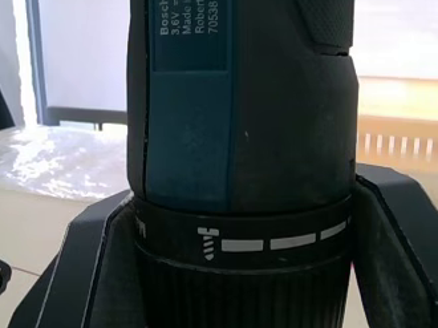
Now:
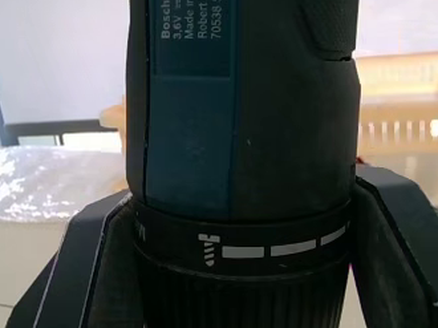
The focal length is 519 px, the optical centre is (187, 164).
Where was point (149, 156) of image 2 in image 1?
on the gripper
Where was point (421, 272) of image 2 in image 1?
on the gripper
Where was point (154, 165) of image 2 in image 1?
on the gripper
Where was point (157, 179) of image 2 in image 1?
on the gripper
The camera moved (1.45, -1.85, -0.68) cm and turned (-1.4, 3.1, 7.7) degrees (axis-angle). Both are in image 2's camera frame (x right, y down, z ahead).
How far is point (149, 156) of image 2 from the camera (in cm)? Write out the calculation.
In image 1: it moves with the camera, so can't triangulate
Estimated depth ≈ 8.0 cm
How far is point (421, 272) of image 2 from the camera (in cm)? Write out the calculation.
In image 1: it moves with the camera, so can't triangulate
Estimated depth ≈ 6.4 cm
